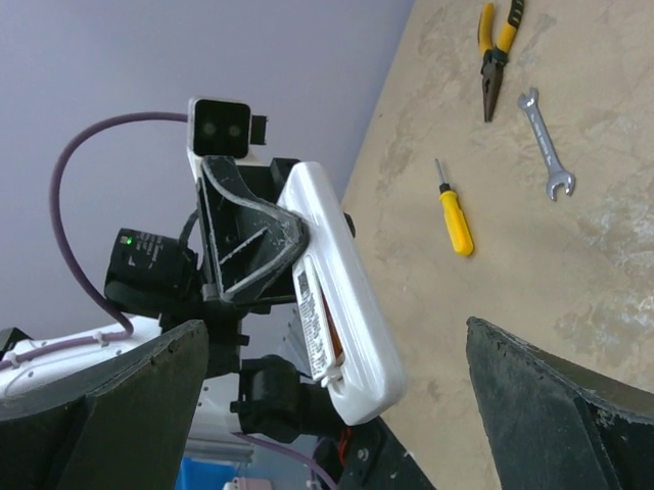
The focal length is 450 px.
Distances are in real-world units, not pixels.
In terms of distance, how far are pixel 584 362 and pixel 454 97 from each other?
0.369 metres

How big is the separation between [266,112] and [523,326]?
0.551 meters

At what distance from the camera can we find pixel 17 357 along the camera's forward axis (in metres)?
0.434

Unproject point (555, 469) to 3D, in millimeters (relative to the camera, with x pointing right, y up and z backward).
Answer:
(44, -43, -83)

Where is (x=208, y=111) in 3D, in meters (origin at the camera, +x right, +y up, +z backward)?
(-0.083, 0.094, -0.318)

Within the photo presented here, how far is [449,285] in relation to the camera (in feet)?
1.511

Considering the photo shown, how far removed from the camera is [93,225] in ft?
2.331

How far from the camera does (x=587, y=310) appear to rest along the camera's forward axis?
314 millimetres

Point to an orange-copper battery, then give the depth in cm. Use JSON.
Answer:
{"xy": [329, 325], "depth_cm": 20.0}

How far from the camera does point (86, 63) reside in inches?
26.02

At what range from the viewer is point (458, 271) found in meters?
0.456

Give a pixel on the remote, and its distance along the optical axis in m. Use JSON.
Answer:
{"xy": [353, 297], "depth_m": 0.194}

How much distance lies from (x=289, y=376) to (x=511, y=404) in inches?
17.70

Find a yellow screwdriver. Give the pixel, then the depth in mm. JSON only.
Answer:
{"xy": [455, 218], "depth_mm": 460}

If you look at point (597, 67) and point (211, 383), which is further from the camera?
point (211, 383)

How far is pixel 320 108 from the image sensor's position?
77.2 centimetres

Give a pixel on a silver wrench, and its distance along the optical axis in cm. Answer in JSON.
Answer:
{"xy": [546, 143], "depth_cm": 39.1}

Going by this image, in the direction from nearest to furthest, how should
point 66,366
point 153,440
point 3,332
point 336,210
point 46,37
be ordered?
point 153,440
point 336,210
point 66,366
point 3,332
point 46,37

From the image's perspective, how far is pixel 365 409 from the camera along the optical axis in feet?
0.609

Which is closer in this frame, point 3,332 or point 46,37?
point 3,332

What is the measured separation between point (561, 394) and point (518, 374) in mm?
19
